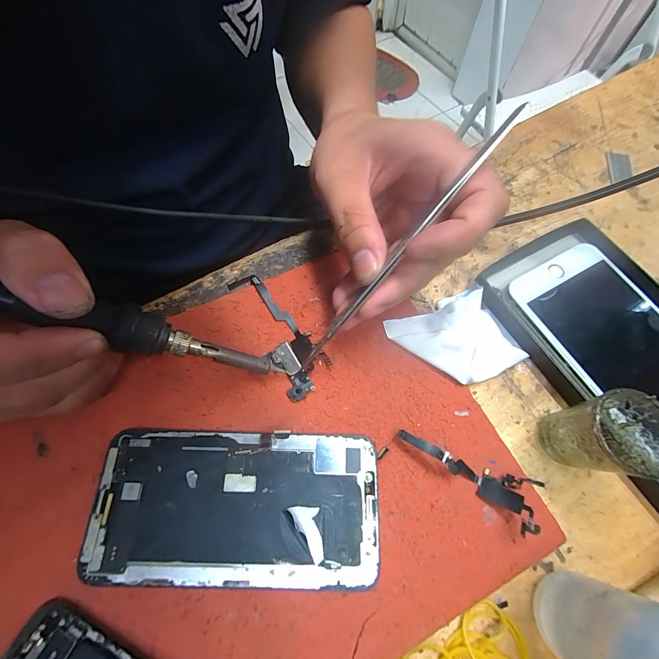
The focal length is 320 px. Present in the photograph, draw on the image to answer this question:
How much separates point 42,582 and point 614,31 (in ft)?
6.550

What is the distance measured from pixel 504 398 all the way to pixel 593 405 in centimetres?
5.0

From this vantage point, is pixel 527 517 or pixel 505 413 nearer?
pixel 527 517

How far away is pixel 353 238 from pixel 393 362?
7.9cm

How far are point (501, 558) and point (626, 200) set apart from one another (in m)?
0.275

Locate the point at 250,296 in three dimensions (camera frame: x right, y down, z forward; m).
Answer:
(-0.051, -0.022, 0.209)

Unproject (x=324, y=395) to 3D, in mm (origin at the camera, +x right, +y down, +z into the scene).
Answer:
(-3, 38, 186)

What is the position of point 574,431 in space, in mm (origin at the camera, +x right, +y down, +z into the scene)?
(117, 49, 153)

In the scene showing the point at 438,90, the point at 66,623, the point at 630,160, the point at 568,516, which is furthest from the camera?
the point at 438,90

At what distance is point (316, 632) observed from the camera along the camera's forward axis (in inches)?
5.63

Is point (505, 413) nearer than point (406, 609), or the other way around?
point (406, 609)

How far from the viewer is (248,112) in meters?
0.271

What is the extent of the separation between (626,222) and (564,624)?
266mm

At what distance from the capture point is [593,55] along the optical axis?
1218mm

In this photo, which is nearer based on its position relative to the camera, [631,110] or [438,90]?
[631,110]

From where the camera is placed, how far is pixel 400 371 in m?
0.191

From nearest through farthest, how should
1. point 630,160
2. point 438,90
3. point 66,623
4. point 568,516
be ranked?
1. point 66,623
2. point 568,516
3. point 630,160
4. point 438,90

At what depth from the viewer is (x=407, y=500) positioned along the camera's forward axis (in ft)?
0.540

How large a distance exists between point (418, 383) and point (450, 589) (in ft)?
0.322

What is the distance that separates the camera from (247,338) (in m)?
0.198

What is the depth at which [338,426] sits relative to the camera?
0.587 feet

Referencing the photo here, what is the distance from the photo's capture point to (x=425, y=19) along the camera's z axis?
134.9 cm

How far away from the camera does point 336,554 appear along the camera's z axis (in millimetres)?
153
